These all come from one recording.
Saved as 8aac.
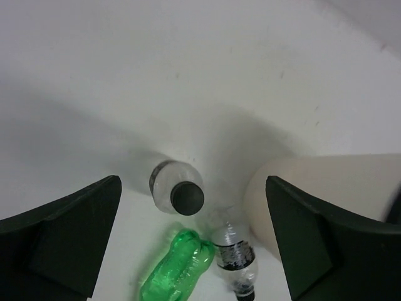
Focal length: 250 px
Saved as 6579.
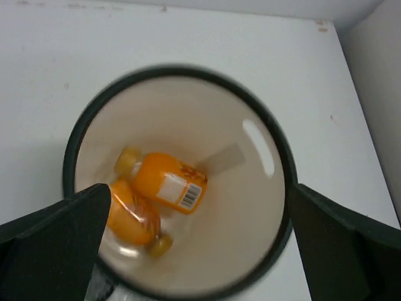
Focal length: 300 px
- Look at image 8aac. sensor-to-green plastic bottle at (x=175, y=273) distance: 32 cm.
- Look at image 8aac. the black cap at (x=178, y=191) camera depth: 23 cm.
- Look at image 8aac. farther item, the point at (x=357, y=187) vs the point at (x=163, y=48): The point at (x=163, y=48).
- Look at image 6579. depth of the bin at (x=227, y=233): 31 cm.
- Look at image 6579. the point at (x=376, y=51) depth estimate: 70 cm.
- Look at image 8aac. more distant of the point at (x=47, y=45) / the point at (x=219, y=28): The point at (x=219, y=28).
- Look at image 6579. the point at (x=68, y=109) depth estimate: 45 cm.
